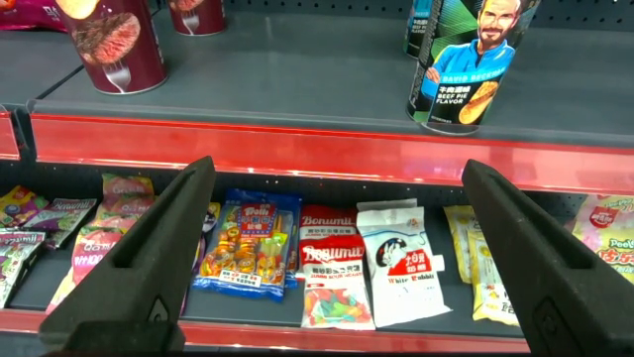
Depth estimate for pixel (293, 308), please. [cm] Around 56.4 centimetres
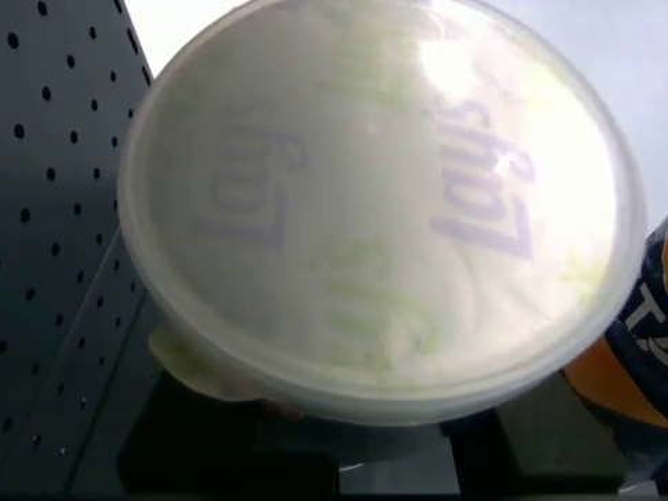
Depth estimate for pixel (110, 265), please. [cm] Around 27.4 centimetres
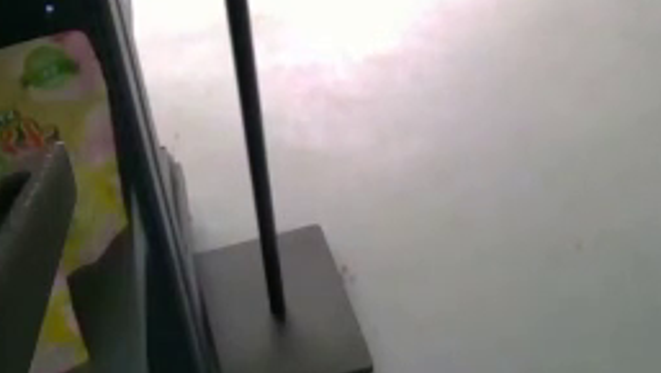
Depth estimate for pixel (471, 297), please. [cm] Around 142.2 centimetres
